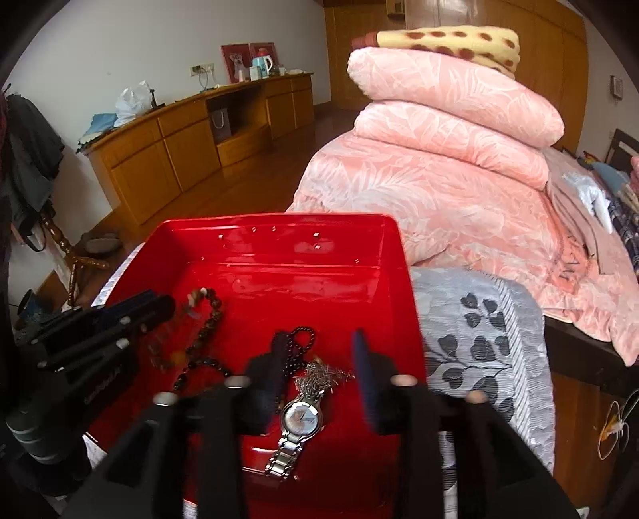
[request] Compare the depth of pixel column 397, row 214 and pixel column 229, row 346; which is closer to the camera?
[reply] pixel column 229, row 346
[request] Depth ordering question: pixel column 288, row 477 in front of pixel column 330, row 128 relative to the camera?
[reply] Yes
[request] Say whether pixel column 209, row 109 is located less than 2000 mm from the camera that shot this.
[reply] Yes
[request] Depth of pixel column 271, row 320 from the viewer? In mm, please. Leave out the unit.
[reply] 218
[request] What distance separates pixel column 286, row 262 from the camera? In mm, please. Leave out the unit.
[reply] 256
[request] How far does pixel column 288, row 477 sit from pixel column 229, row 346? In mm, please. Leave out the unit.
[reply] 122
[request] I'd like to know the distance between pixel column 330, row 128 and pixel column 397, row 214. In mm, please. Leave out the unit.
[reply] 2294
